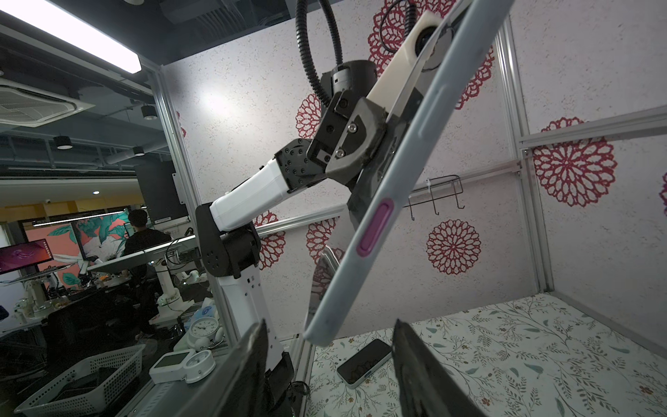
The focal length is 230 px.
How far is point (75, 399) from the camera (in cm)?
85.9
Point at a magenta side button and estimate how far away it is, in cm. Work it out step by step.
Pixel: (383, 212)
Opposite edges: (361, 256), (390, 199)
Size in pixels = √((390 - 361)² + (256 - 199)²) = 64 px
True size ≈ 2.1 cm
Distance from the camera = focal length · true size / size in pixels = 230 · 2.1 / 64 = 7.5 cm
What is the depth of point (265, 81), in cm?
73.5
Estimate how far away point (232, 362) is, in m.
0.072
